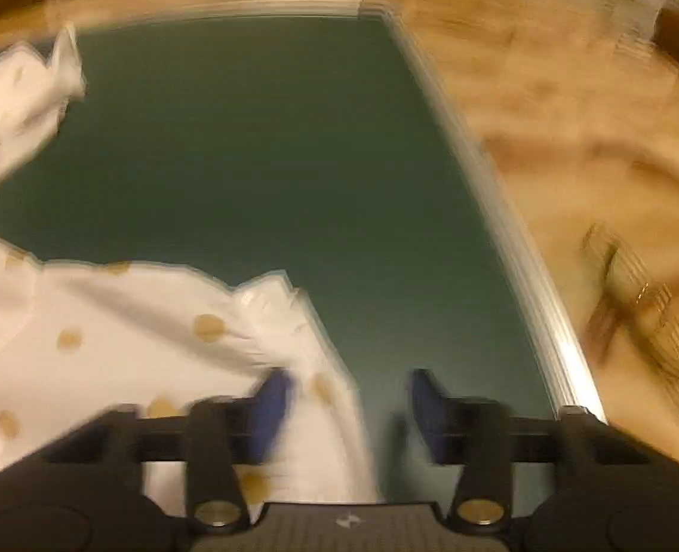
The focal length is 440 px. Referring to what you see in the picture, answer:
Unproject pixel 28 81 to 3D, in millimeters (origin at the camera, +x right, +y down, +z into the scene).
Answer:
(-290, -185, 314)

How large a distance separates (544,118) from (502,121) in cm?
6.1

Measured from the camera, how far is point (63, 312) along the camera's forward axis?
0.17 metres

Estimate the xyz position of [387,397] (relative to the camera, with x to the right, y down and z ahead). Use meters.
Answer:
(0.021, 0.053, 0.190)

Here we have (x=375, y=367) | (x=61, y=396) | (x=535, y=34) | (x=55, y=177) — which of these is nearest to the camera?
(x=61, y=396)

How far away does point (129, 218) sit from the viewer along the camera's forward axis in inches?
10.13

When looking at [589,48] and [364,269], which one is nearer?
[364,269]

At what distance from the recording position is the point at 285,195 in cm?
27.2

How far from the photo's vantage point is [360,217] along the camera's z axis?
26.1cm

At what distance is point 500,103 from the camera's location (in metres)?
0.38

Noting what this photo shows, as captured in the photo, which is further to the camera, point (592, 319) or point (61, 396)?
point (592, 319)

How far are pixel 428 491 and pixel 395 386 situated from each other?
0.164 feet

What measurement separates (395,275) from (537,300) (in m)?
0.08

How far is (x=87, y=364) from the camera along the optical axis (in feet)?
0.51

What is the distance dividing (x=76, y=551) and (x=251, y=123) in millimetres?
319

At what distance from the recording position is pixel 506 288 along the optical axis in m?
0.23

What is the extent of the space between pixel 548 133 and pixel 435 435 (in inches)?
14.13

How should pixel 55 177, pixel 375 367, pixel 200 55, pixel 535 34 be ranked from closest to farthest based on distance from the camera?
pixel 375 367, pixel 55 177, pixel 200 55, pixel 535 34

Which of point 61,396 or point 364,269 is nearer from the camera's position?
point 61,396

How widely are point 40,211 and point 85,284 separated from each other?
14.0cm

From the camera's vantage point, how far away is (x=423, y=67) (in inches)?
15.44

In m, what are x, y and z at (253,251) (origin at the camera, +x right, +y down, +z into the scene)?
(-0.047, -0.013, 0.241)

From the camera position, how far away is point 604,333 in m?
0.22
